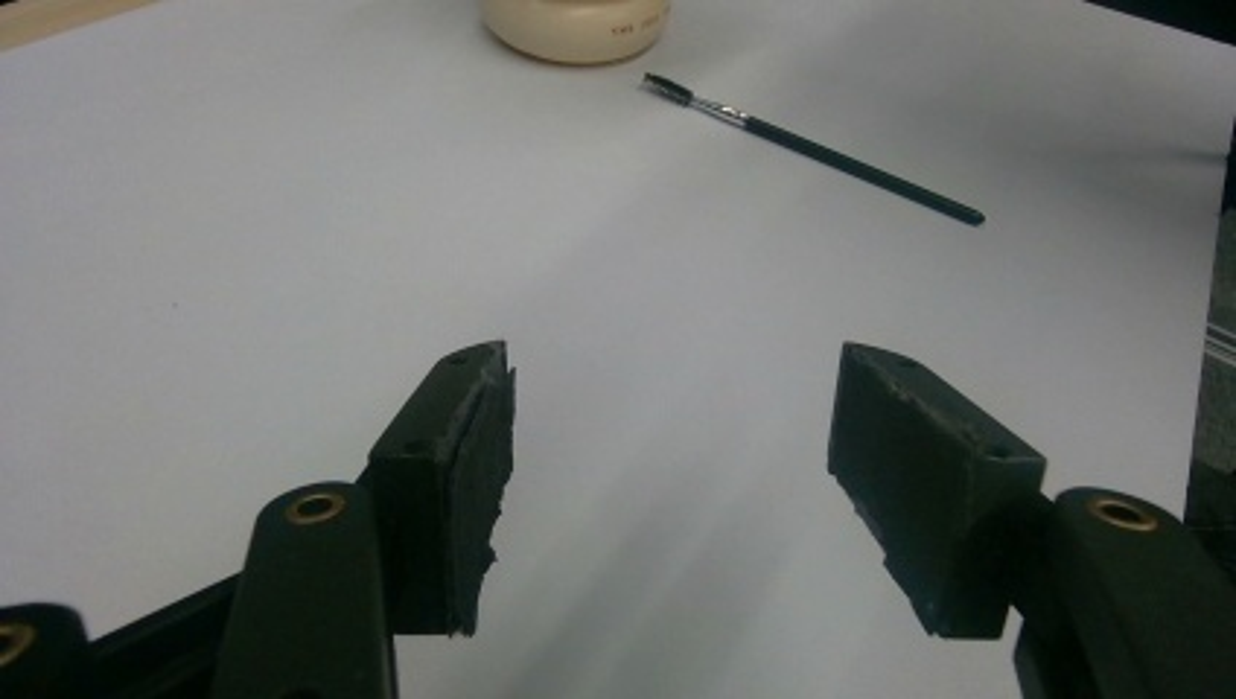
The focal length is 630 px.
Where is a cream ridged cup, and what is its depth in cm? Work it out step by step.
Location: (564, 30)
Edge pixels: (491, 32), (660, 32)
Size in pixels = 660 - 491 = 169 px
True size ≈ 8.6 cm
Distance = focal length * true size / size in pixels = 630 * 8.6 / 169 = 32.1 cm
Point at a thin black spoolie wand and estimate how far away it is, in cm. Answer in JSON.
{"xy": [666, 88], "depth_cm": 30.8}
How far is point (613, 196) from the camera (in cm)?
26.3
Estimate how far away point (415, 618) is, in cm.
7.4
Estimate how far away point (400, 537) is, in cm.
7.1
